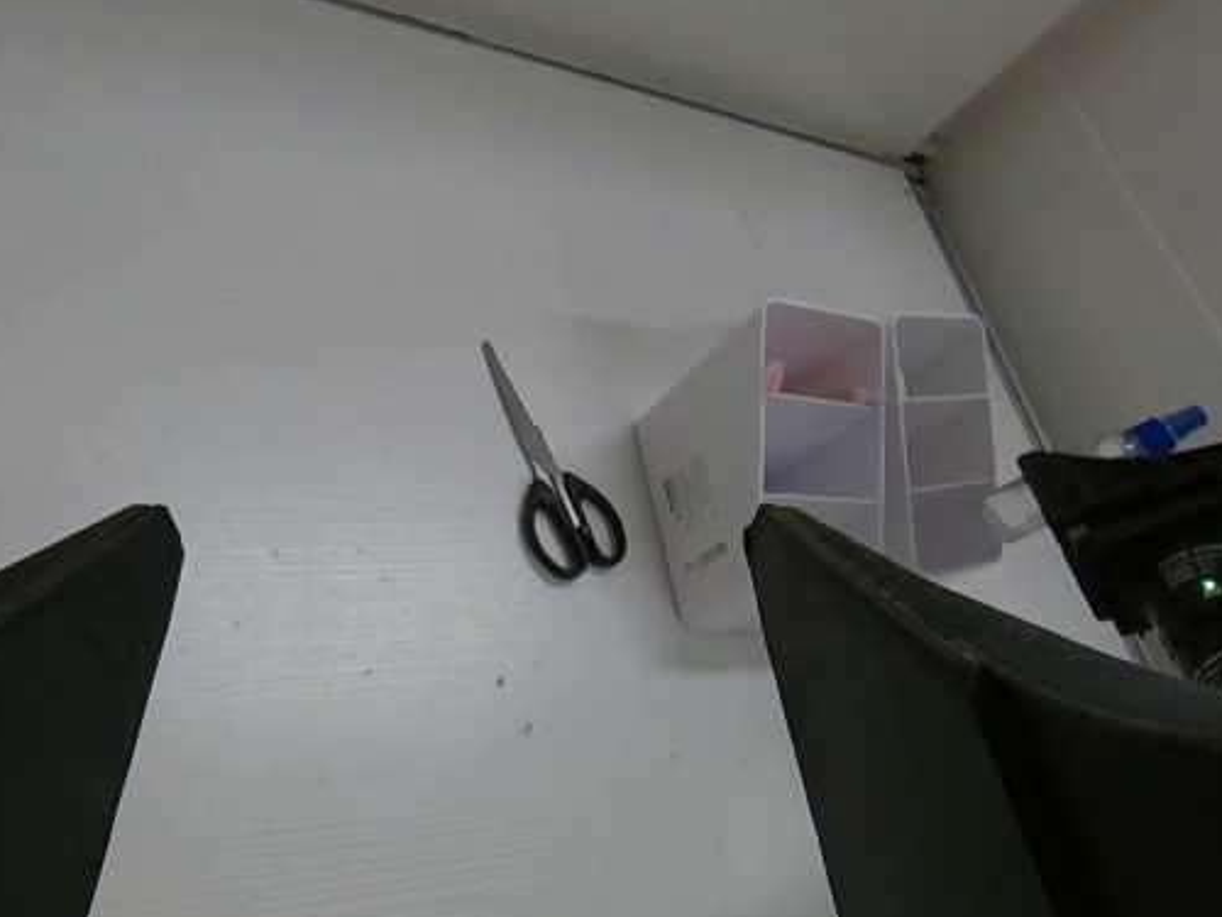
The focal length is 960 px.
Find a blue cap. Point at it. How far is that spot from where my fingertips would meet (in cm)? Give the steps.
Where the fingertips would meet: pixel (463, 524), depth ≈ 14.9 cm
Blue cap: pixel (1159, 436), depth ≈ 53.6 cm
Ahead = object depth - fingertip depth = 53.6 - 14.9 = 38.7 cm
Right of the fingertips ≈ 37.9 cm
Down from the fingertips ≈ -0.7 cm
Distance = √(ahead² + right² + down²) = √(38.7² + 37.9² + (-0.7)²) = 54.2 cm
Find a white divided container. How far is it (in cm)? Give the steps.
Position in the image: (729, 448)
Opposite edges: (646, 467), (883, 467)
Size in the image = 883 - 646 = 237 px
Actual size ≈ 13.8 cm
Depth = focal length × actual size / size in the image = 960 × 13.8 / 237 = 55.9 cm
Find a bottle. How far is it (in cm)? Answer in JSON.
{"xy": [1013, 509], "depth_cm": 55.8}
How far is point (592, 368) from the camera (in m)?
0.628
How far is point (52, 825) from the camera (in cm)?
10.8
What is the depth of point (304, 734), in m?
0.429
